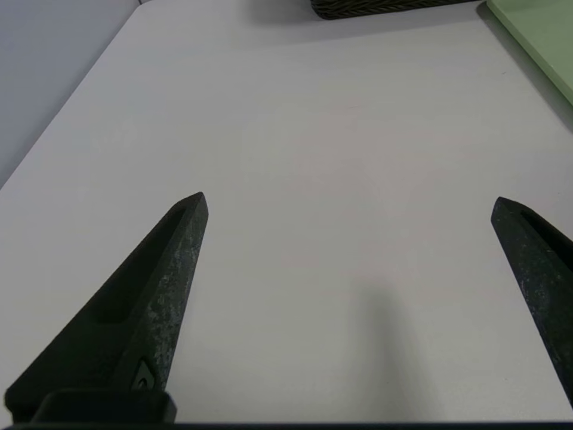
Estimate the true distance between pixel x=142, y=148 and pixel x=288, y=282. [mm] Return JSON. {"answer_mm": 182}
what is distance of pixel x=285, y=203 to the camera
[mm] Return JSON. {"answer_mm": 242}
In terms of depth, which comes first from the camera: pixel x=248, y=408 or pixel x=279, y=318? Return JSON. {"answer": "pixel x=248, y=408"}
So how far away from us is pixel x=512, y=82 in this picture? [mm] Return JSON. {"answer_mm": 285}
Give me the depth of pixel x=142, y=148. [mm] Return JSON. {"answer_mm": 313}
